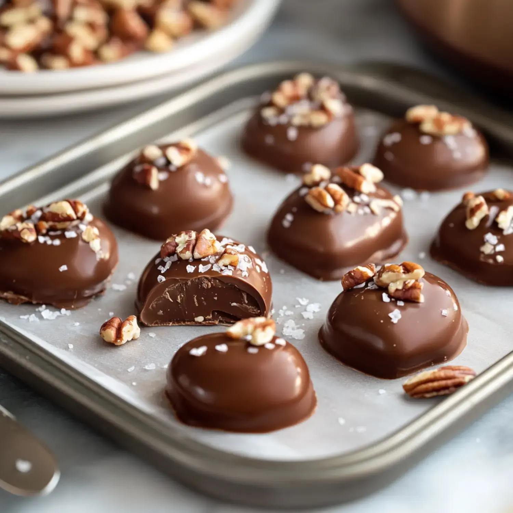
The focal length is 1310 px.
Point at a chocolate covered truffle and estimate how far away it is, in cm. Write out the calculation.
Position in the image: (240, 380)
Opposite edges: (168, 378), (311, 382)
Size in the image = sqrt((311 - 168)^2 + (382 - 378)^2) = 143 px
Real size: about 3.9 cm
Distance from the camera = focal length * real size / size in the image = 1310 * 3.9 / 143 = 35.7 cm
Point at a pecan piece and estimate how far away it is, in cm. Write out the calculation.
Position in the image: (438, 381)
Opposite edges: (404, 390), (475, 372)
Size in the image = sqrt((475 - 404)^2 + (390 - 372)^2) = 73 px
Real size: about 2.0 cm
Distance from the camera = focal length * real size / size in the image = 1310 * 2.0 / 73 = 35.9 cm
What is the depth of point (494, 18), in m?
0.47
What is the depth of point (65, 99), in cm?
47.2
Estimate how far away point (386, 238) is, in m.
0.43
